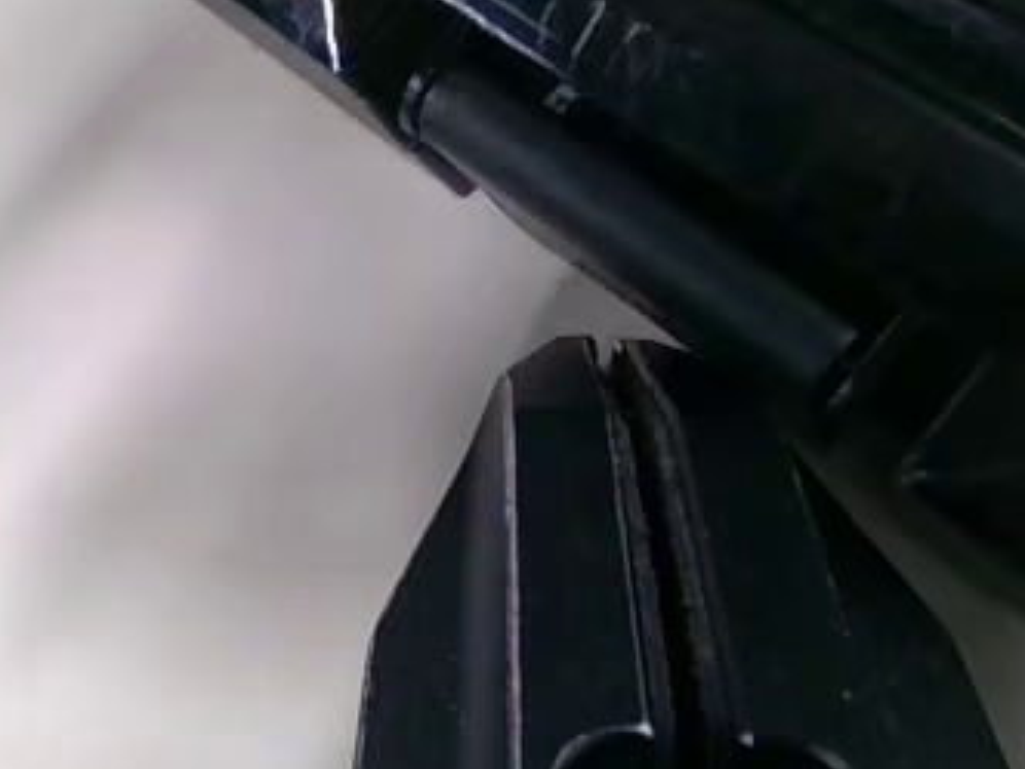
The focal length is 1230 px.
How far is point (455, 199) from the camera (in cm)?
10.7
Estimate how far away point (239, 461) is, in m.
0.108
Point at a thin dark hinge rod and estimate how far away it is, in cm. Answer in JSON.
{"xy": [631, 242], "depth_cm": 7.6}
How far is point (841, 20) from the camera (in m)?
0.069
